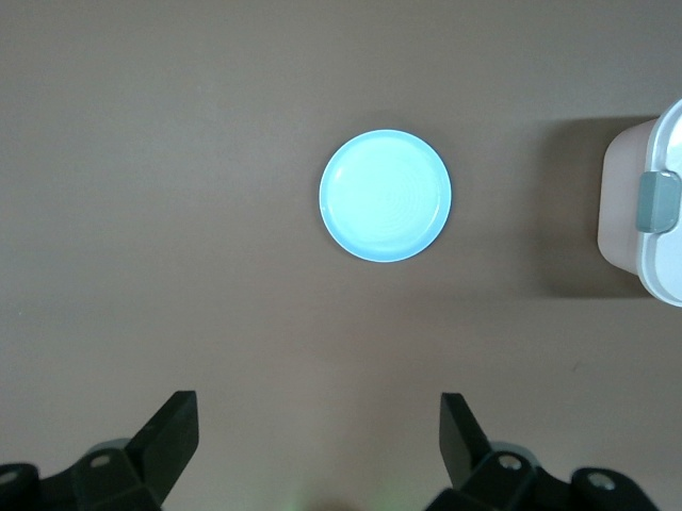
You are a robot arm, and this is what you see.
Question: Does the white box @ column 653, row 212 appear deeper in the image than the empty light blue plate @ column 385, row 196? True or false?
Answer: False.

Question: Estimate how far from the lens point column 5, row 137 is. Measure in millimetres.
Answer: ~612 millimetres.

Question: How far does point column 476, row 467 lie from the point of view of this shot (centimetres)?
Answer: ~10.9 centimetres.

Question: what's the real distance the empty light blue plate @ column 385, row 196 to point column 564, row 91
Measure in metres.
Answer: ~0.285 metres.

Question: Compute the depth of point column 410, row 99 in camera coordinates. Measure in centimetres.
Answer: ~57.7 centimetres.

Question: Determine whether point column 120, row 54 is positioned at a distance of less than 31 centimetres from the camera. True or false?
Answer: False.

